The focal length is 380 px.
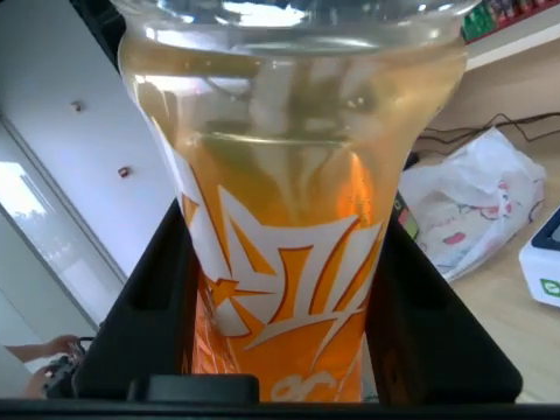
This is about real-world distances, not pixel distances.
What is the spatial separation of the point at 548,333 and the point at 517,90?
0.597 meters

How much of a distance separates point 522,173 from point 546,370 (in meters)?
0.265

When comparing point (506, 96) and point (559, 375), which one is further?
point (506, 96)

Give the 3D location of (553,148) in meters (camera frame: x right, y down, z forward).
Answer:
(0.399, -0.090, 0.592)

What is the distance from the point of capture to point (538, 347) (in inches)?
12.71

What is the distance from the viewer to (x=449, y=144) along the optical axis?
34.37 inches

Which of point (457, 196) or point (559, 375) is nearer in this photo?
point (559, 375)

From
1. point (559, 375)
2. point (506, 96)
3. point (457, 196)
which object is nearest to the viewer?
point (559, 375)

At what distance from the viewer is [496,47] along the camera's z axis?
25.92 inches

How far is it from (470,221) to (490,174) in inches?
3.29

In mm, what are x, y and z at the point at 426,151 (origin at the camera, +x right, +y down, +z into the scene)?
(335, -136, 913)

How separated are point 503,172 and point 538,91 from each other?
1.070 feet

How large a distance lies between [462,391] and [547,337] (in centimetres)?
32.4

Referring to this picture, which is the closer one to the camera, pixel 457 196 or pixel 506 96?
pixel 457 196

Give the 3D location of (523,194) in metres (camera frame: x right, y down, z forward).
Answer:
(0.282, -0.018, 0.469)

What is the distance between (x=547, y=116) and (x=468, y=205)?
25.9 centimetres

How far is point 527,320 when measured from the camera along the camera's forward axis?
350 millimetres

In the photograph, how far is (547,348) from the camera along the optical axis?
31.7 centimetres

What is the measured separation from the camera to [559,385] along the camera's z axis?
28.9 centimetres

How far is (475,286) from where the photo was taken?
0.425 meters

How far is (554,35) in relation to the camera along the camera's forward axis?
0.570 meters

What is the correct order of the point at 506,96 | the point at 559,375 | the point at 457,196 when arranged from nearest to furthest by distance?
the point at 559,375
the point at 457,196
the point at 506,96

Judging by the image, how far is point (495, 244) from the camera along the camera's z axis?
447 mm
